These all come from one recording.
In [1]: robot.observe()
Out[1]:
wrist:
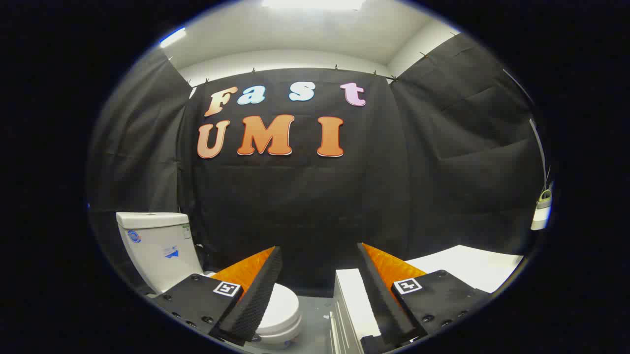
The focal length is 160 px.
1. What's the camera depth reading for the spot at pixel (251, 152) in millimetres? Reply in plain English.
Seen from the camera, the spot at pixel (251, 152) lies at a depth of 1083 mm.
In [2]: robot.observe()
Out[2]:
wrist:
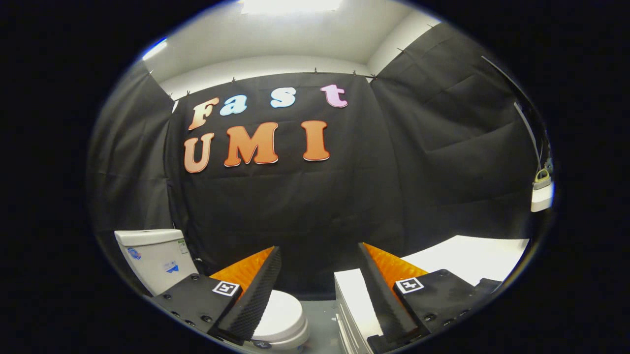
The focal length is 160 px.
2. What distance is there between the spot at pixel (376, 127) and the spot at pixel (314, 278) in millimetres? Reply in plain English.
In the real scene, the spot at pixel (376, 127) and the spot at pixel (314, 278) are separated by 1426 mm, point to point.
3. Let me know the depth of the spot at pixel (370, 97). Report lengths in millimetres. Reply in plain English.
The image puts the spot at pixel (370, 97) at a depth of 1148 mm.
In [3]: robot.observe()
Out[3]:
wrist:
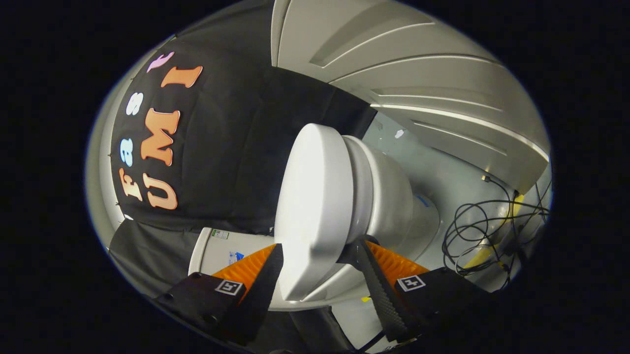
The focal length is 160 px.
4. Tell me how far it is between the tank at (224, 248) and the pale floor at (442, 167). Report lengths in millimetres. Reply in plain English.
The Euclidean distance from the tank at (224, 248) to the pale floor at (442, 167) measures 836 mm.
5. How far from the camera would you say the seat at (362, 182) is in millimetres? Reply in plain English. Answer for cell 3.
In camera coordinates, the seat at (362, 182) has a depth of 187 mm.
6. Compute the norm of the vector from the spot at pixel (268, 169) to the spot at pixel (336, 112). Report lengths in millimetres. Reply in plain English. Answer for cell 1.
Taking depth into account, the spot at pixel (268, 169) and the spot at pixel (336, 112) are 698 mm apart.
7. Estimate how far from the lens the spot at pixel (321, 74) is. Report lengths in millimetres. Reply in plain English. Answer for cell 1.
Seen from the camera, the spot at pixel (321, 74) lies at a depth of 1133 mm.
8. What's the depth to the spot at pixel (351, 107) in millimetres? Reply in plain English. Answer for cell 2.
The camera sees the spot at pixel (351, 107) at a depth of 1142 mm.
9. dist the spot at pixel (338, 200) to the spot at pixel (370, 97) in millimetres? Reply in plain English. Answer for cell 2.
The distance separating the spot at pixel (338, 200) and the spot at pixel (370, 97) is roughly 1041 mm.
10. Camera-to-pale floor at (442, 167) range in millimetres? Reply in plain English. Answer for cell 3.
From the lens, the pale floor at (442, 167) is about 413 mm away.
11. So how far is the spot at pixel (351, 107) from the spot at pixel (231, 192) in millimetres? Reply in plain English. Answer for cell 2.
The 3D distance between the spot at pixel (351, 107) and the spot at pixel (231, 192) comes to 1196 mm.
